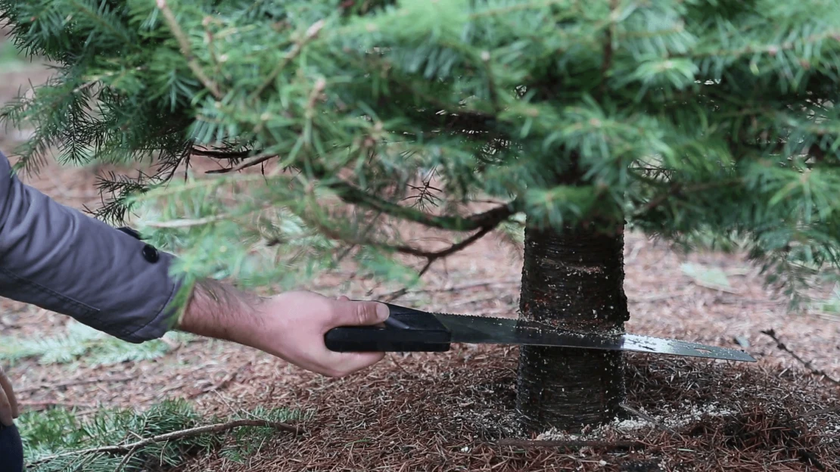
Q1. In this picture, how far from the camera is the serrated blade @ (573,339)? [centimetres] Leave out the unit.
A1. 110.2

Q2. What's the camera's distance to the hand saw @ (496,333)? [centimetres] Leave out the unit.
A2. 106.7

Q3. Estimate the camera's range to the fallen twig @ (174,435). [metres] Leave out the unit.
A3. 1.263

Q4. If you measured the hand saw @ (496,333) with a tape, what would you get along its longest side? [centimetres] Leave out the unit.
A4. 39.6

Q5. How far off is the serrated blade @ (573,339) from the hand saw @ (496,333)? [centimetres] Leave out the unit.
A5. 8.6

